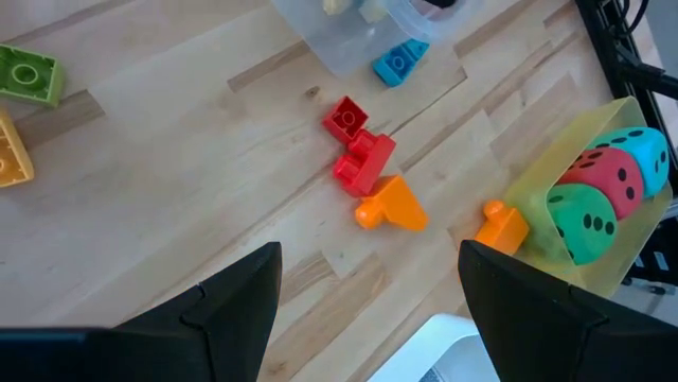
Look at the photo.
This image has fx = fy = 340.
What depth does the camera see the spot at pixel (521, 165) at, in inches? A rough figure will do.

About 19 in.

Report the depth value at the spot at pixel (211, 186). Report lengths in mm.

About 299 mm.

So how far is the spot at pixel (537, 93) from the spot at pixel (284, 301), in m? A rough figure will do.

About 0.45 m.

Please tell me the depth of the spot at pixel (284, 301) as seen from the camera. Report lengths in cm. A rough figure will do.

About 32 cm.

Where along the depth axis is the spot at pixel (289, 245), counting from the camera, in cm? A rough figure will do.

About 33 cm.

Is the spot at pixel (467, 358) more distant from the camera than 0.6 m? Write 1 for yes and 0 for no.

0

